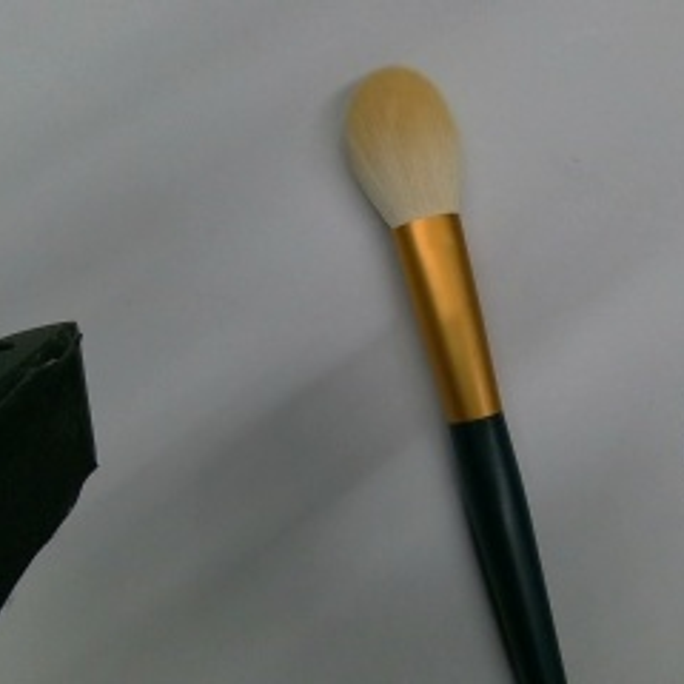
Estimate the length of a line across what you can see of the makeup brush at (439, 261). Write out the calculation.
Real size ≈ 12.2 cm
Edges: (379, 73), (549, 603)
Size in pixels = √((549 - 379)² + (603 - 73)²) = 557 px
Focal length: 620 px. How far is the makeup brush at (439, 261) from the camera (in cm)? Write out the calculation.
Depth = focal length × real size / size in pixels = 620 × 12.2 / 557 = 13.6 cm
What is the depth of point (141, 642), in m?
0.132
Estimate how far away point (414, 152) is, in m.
0.132
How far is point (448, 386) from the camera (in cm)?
13.5
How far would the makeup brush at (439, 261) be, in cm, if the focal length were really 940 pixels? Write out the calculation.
Depth = focal length × real size / size in pixels = 940 × 12.2 / 557 = 20.6 cm
